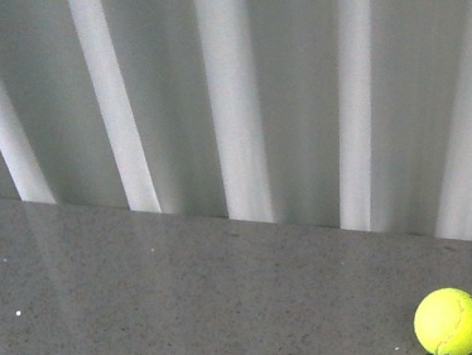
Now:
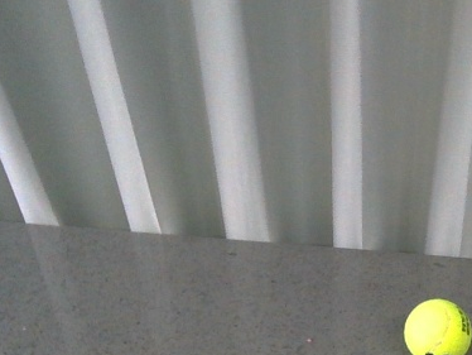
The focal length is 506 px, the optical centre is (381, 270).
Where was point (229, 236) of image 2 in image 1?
[231, 216]
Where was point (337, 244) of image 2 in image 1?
[344, 225]
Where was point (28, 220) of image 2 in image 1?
[24, 198]
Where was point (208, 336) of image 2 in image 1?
[210, 323]
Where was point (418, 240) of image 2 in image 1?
[428, 222]
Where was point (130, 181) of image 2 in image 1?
[128, 158]
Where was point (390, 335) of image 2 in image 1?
[399, 324]
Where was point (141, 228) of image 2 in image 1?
[141, 206]
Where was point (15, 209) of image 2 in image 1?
[11, 186]
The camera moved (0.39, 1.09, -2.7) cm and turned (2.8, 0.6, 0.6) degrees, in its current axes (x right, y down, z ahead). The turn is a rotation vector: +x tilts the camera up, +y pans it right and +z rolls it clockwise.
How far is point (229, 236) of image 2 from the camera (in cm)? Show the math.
Same point in image 1: (231, 216)
Lens distortion: small
Corrected for the turn = (231, 216) rotated by (-2.8, -0.6, -0.6) degrees = (225, 242)
Shift in y = 242 - 236 = 6 px, too small to triangulate
Depth: about 72.6 cm
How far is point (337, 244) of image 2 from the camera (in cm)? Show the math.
Same point in image 1: (344, 225)
Lens distortion: small
Corrected for the turn = (344, 225) rotated by (-2.8, -0.6, -0.6) degrees = (338, 250)
Shift in y = 250 - 244 = 6 px, too small to triangulate
Depth: about 71.9 cm
